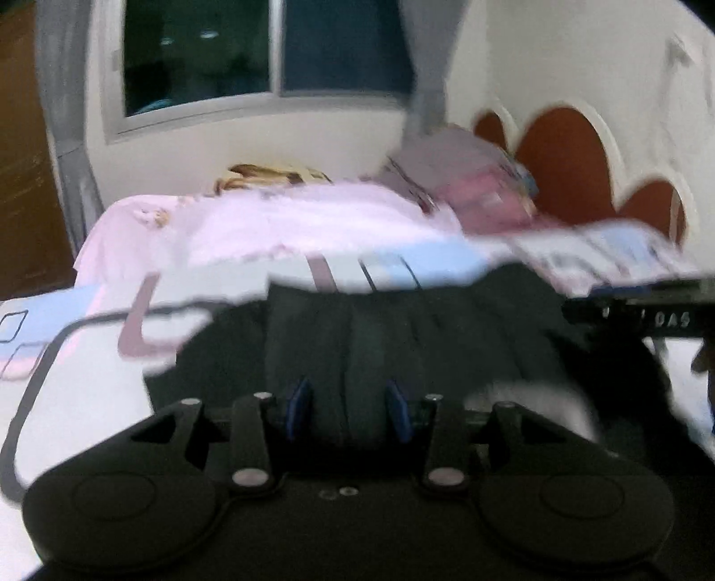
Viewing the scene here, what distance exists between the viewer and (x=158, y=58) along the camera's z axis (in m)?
1.069

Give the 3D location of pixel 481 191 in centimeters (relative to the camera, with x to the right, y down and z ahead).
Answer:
(52.2, -45.6, 122.0)

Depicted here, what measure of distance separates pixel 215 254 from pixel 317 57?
141.3 centimetres

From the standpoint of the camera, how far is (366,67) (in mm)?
1440

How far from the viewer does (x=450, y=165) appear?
51.96 inches

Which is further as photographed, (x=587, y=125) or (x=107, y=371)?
(x=587, y=125)

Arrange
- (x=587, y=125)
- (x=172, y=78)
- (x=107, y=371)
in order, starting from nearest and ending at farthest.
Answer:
1. (x=107, y=371)
2. (x=587, y=125)
3. (x=172, y=78)

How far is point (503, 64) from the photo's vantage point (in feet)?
4.528

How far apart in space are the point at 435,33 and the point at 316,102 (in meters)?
0.764

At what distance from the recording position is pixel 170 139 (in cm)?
129.9

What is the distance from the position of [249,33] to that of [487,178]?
1.318 m

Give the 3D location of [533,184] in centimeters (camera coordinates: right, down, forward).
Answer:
(82.5, -54.4, 128.9)

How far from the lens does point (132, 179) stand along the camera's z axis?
1.308 meters

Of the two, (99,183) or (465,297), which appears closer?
(465,297)

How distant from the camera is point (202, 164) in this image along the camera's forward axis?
1423mm

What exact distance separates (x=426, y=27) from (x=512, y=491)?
193.9 cm

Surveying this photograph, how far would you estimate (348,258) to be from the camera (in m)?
0.461

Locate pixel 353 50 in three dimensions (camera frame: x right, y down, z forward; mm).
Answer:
(11, -1315, 1364)

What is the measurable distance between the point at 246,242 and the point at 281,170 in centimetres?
93.1

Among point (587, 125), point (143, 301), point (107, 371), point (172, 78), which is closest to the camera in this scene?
point (107, 371)

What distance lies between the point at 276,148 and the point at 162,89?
687 millimetres

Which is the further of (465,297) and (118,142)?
(118,142)

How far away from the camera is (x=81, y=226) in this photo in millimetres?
1175
